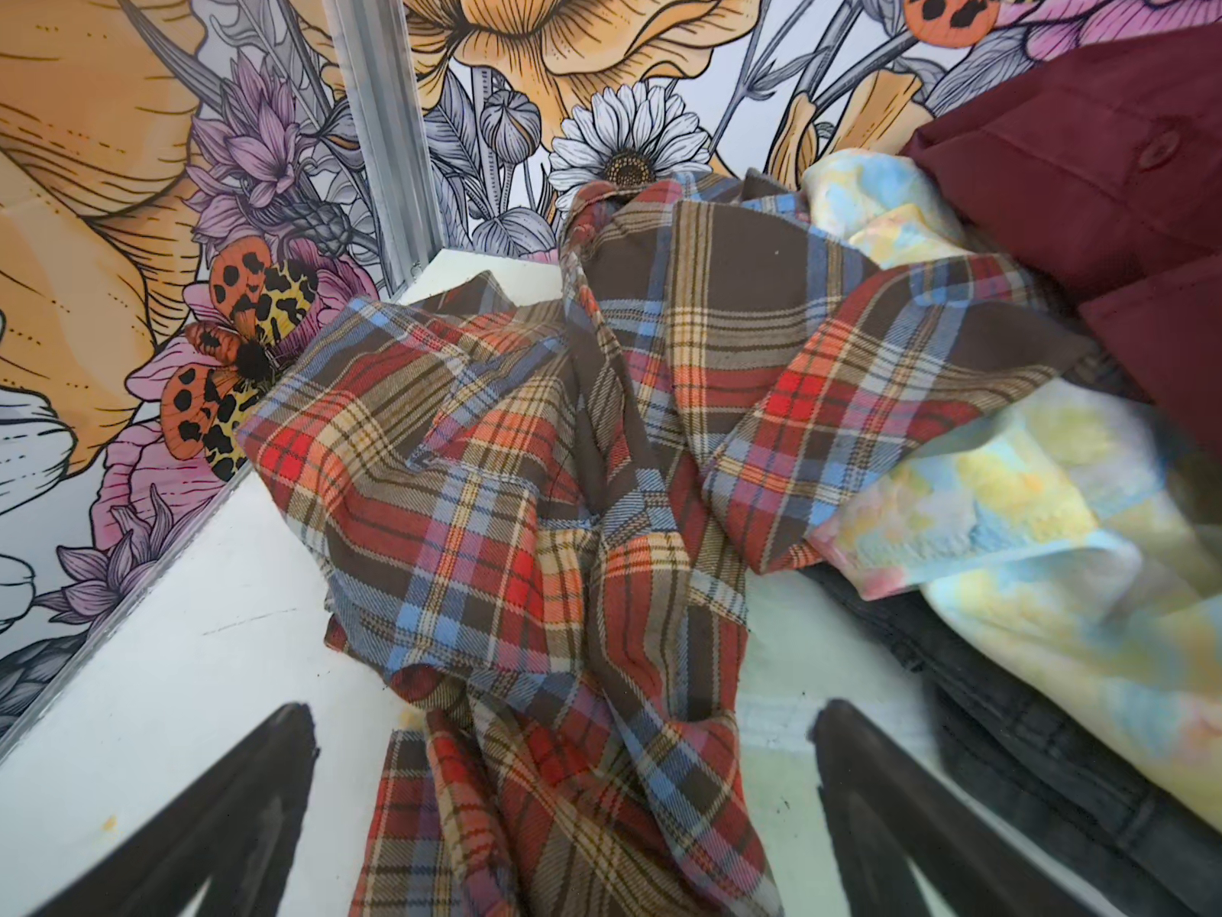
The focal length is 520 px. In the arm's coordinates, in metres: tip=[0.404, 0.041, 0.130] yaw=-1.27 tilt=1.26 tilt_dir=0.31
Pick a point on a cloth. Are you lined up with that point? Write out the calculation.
Cloth: pixel (536, 475)
Going straight down, the gripper lands at: (565, 825)
Gap right in the picture ≈ -0.010 m
Gap up in the picture ≈ 0.095 m
Picture right, in the arm's axes = (cos(yaw), sin(yaw)) = (cos(-1.27), sin(-1.27)) = (0.296, -0.955)
Picture up, in the arm's axes = (-sin(yaw), cos(yaw)) = (0.955, 0.296)
Move = gap right · picture right + gap up · picture up = -0.010 · (0.296, -0.955) + 0.095 · (0.955, 0.296) = (0.088, 0.038) m
Goal = tip + move = (0.404, 0.041) + (0.088, 0.038) = (0.492, 0.079) m
Length of the move = √(0.088² + 0.038²) = 0.096 m
Lined up (within 0.02 m)? 0.096 ≥ 0.02, so no
